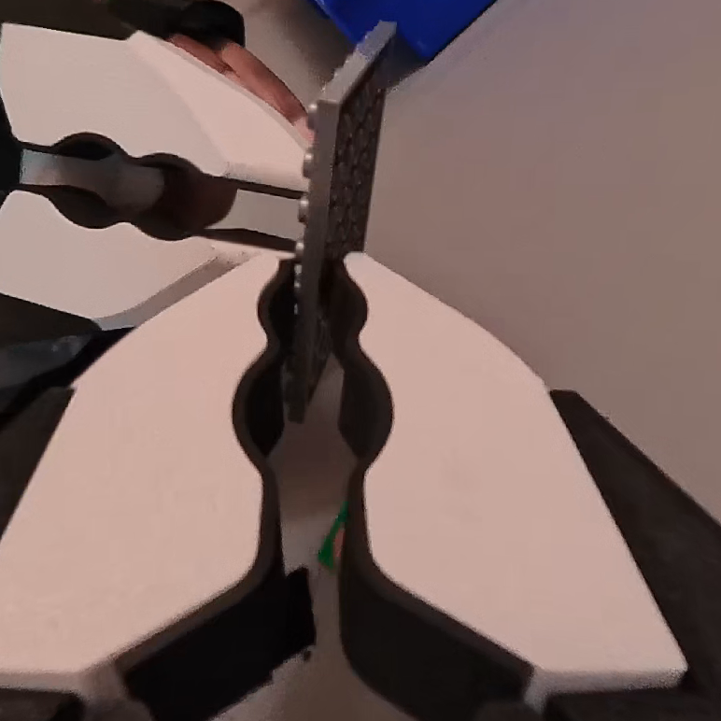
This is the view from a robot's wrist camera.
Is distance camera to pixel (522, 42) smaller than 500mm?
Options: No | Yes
Yes

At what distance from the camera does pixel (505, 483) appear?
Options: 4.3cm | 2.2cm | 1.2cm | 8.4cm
8.4cm

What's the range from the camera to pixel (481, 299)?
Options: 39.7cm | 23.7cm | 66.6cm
23.7cm

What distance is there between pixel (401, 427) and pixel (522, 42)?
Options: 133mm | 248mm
248mm

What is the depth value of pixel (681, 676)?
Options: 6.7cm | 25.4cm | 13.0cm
6.7cm

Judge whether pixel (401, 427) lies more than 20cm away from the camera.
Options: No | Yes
No

